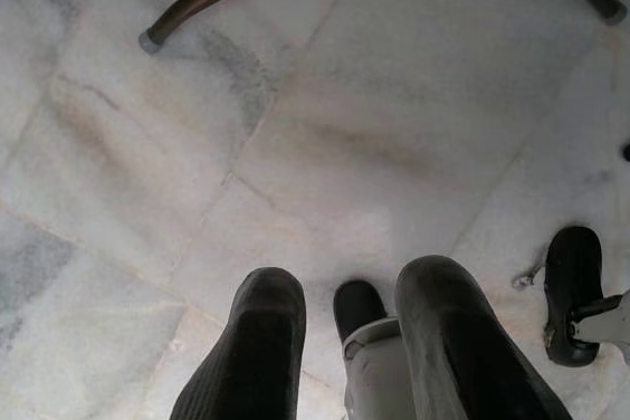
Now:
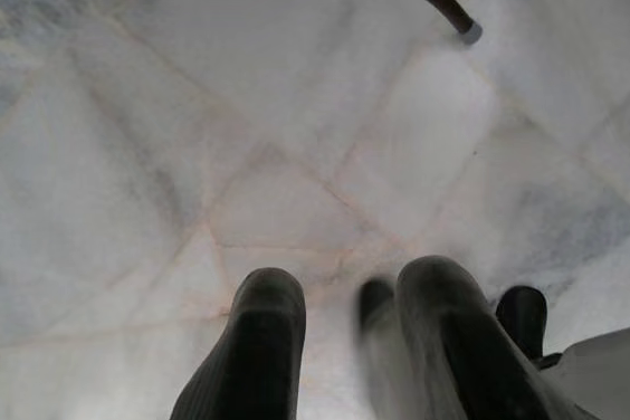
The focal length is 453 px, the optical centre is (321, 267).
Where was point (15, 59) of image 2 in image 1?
out of view
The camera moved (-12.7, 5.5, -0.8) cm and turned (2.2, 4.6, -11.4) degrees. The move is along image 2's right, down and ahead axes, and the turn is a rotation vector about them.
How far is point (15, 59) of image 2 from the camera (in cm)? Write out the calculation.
Same point in image 1: out of view, so can't triangulate
Depth by eye: about 61.4 cm
